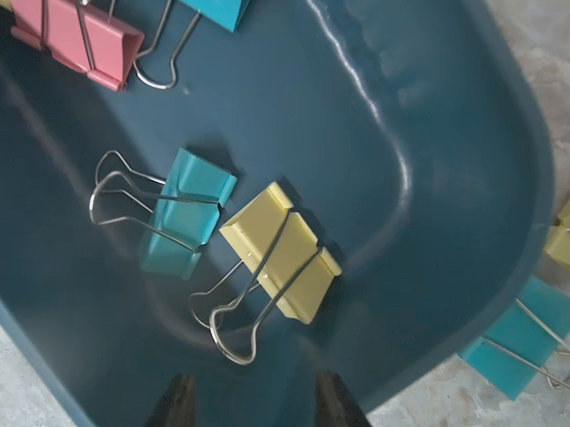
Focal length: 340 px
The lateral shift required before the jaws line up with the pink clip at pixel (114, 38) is 5.9 centimeters left.
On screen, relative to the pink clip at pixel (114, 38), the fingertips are lower.
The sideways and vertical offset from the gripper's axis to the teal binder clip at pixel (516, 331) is 12.2 centimeters right and 3.9 centimeters down.
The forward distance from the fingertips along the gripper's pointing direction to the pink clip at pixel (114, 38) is 8.9 centimeters.
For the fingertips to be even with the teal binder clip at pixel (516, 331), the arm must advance 5.5 centimeters.
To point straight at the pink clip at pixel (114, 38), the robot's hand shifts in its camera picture up.
